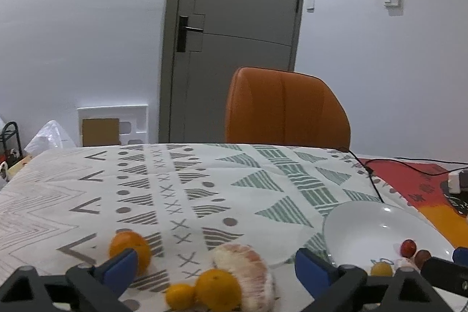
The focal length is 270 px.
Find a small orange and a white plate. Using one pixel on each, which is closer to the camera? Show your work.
Small orange: at (219, 293), depth ≈ 20.0 cm
White plate: at (362, 232), depth ≈ 31.0 cm
Depths: 20.0 < 31.0
Answer: small orange
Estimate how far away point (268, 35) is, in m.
1.543
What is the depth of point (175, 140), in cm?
175.1
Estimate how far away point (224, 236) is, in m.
0.301
